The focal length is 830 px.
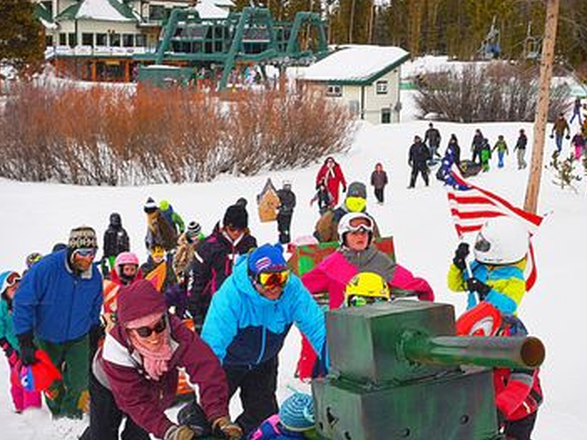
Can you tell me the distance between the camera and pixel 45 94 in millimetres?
28600

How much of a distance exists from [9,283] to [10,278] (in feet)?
0.22

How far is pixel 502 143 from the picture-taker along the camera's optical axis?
32.6m

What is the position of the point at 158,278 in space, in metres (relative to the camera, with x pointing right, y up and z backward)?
(-1.39, -0.61, -8.69)

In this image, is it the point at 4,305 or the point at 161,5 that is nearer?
the point at 4,305

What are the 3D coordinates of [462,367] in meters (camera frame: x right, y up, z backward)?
(0.85, -0.74, -4.11)

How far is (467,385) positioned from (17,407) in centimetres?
476

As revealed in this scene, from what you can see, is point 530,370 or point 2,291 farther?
point 2,291

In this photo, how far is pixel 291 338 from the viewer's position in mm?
9786

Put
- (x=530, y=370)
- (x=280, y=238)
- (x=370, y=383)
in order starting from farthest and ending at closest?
(x=280, y=238) → (x=530, y=370) → (x=370, y=383)

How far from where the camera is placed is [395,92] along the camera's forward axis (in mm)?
52399

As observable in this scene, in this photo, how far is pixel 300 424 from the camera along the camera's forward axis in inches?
184

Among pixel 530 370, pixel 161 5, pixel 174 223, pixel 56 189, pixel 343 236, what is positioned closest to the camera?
pixel 530 370

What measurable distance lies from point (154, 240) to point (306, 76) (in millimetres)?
41692

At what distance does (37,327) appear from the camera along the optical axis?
6.88 meters

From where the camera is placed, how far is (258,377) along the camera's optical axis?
19.5ft

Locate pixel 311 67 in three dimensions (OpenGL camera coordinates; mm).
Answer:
(1186, 9551, -53038)

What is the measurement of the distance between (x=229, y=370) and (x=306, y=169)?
2482 cm

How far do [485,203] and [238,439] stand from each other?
3.05 m

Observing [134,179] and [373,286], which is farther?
[134,179]

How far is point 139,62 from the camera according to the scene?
57968 mm

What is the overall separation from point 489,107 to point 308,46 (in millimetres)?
14808

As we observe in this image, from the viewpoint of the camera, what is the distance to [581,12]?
1924cm
